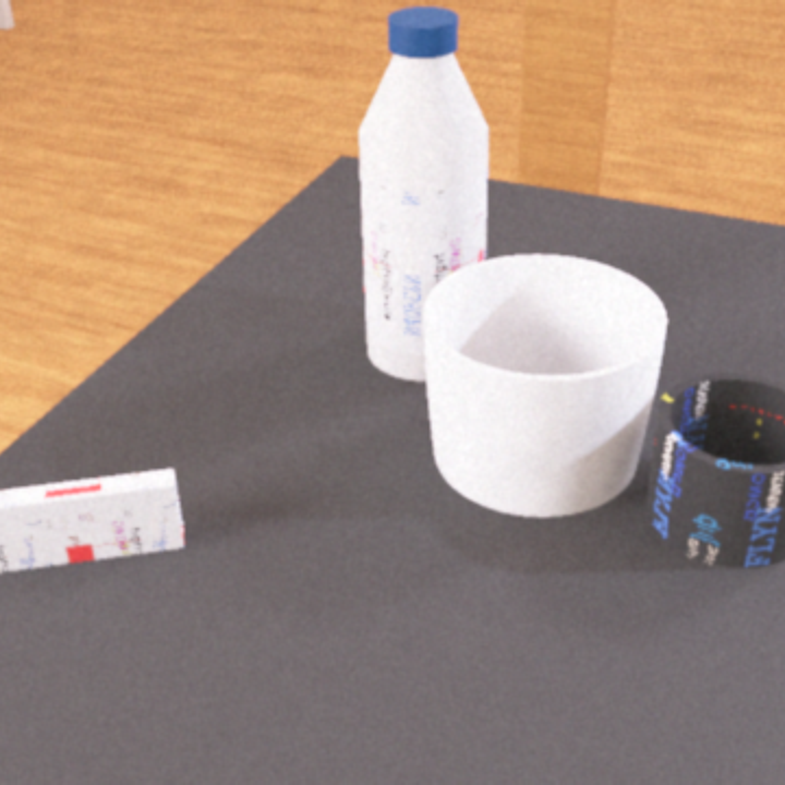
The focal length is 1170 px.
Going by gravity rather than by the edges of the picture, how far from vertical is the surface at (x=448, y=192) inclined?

0 deg

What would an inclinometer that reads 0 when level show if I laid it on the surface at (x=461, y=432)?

86 deg

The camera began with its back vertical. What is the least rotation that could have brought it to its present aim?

35 deg

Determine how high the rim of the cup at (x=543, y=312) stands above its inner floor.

6.8 cm

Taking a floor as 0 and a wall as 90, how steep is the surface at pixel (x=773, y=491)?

90 deg

